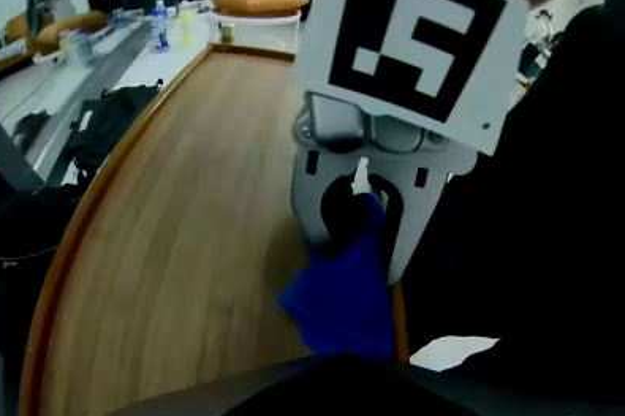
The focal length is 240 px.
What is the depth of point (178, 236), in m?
0.18
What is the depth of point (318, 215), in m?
0.16
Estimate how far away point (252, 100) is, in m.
0.29
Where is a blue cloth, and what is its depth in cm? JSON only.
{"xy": [340, 304], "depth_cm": 14.4}
